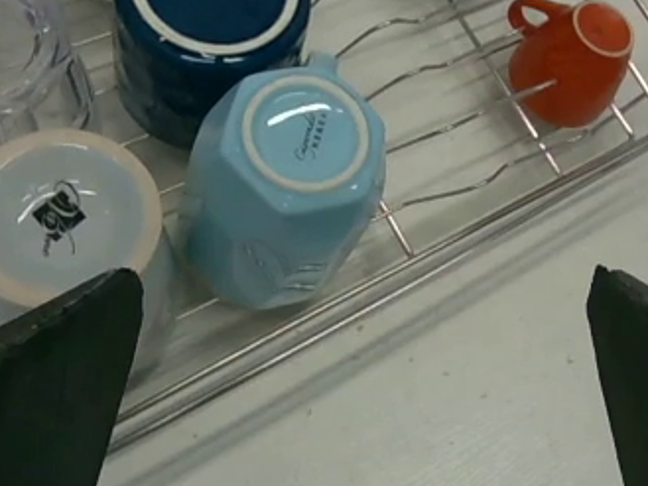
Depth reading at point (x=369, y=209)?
Roughly 29.3 centimeters.
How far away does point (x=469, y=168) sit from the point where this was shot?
Roughly 44.9 centimeters.
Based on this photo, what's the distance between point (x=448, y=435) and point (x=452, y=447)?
Roughly 0.6 centimeters.
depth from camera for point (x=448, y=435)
Roughly 40.2 centimeters.
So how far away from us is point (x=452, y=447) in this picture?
Roughly 40.1 centimeters.
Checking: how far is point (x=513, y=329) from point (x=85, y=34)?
Roughly 28.5 centimeters.
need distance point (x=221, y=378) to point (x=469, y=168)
Roughly 18.5 centimeters.
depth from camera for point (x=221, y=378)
Roughly 38.7 centimeters.
